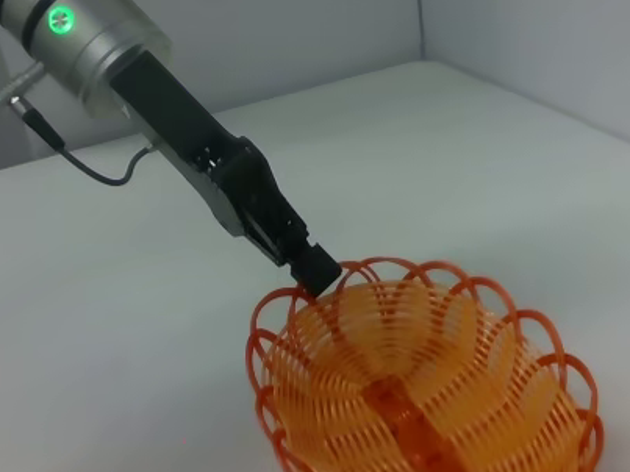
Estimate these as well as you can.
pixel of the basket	column 427, row 424
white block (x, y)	Can't see any white block
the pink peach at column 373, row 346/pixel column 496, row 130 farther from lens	No pink peach visible
